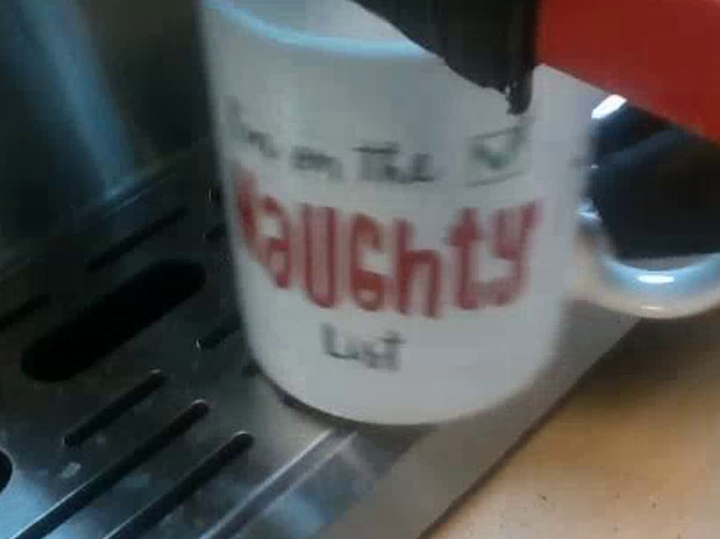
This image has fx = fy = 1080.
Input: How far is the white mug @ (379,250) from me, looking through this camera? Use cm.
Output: ~21.5 cm.
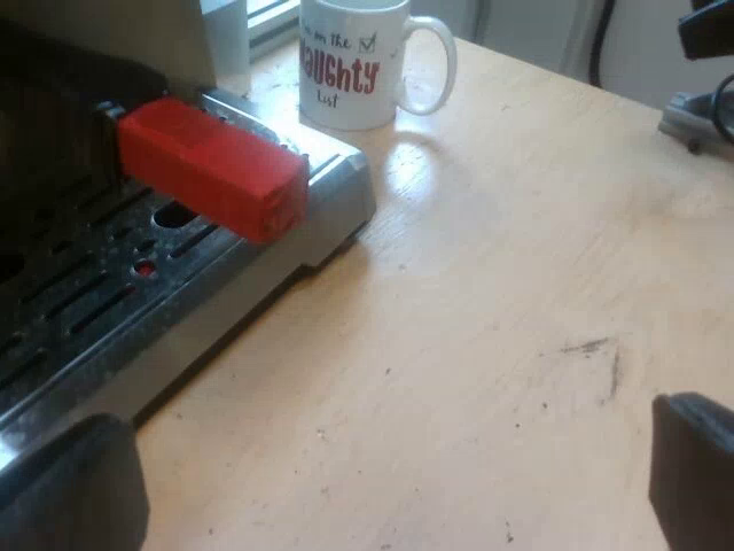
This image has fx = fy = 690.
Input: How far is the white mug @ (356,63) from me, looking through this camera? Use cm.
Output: ~50.9 cm.
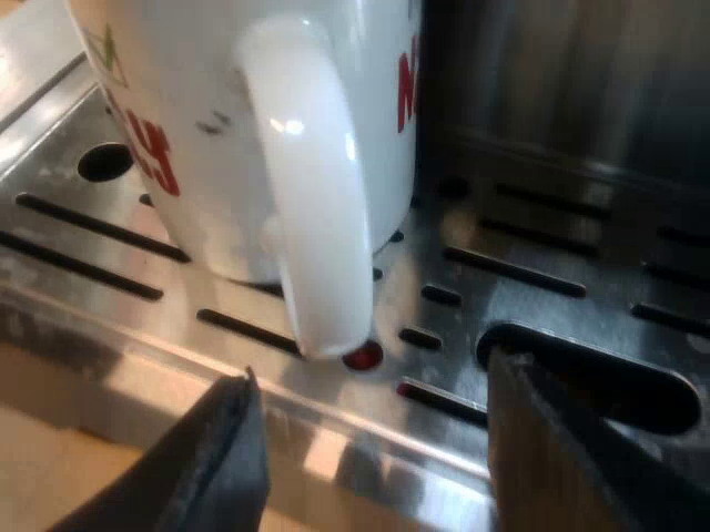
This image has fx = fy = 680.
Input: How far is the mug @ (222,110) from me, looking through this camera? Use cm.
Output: ~13.9 cm.
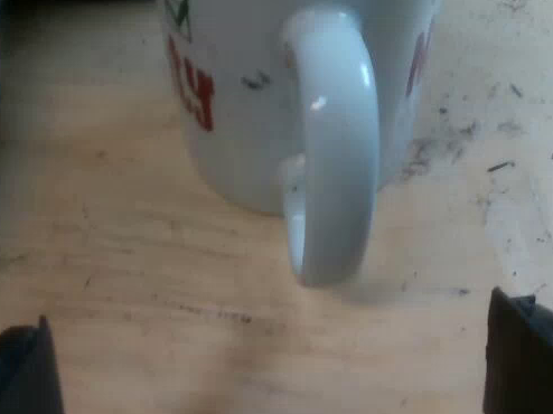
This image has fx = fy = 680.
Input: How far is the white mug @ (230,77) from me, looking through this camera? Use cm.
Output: ~18.0 cm.
